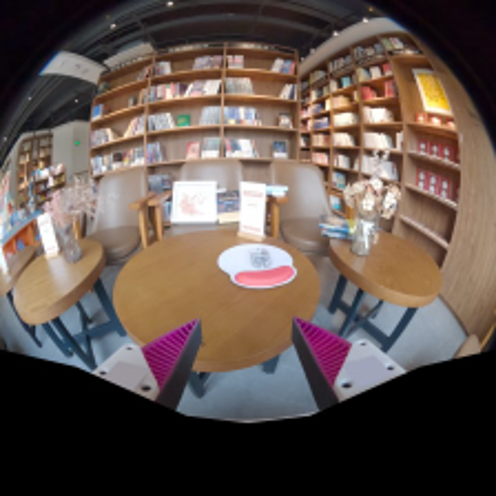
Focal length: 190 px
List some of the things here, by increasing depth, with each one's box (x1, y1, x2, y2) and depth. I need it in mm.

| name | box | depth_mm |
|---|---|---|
| round wooden side table | [113, 230, 319, 372] | 497 |
| round wooden side table | [328, 232, 443, 352] | 554 |
| glass vase | [352, 213, 379, 257] | 613 |
| white table sign | [237, 182, 266, 241] | 705 |
| brown leather chair | [89, 168, 151, 264] | 1168 |
| white framed picture | [170, 182, 217, 224] | 1215 |
| book | [217, 190, 239, 224] | 1244 |
| brown leather chair | [164, 159, 244, 235] | 1287 |
| brown leather chair | [270, 159, 332, 255] | 1384 |
| book | [177, 115, 190, 126] | 1865 |
| book | [186, 142, 199, 159] | 2076 |
| book | [272, 142, 288, 159] | 2127 |

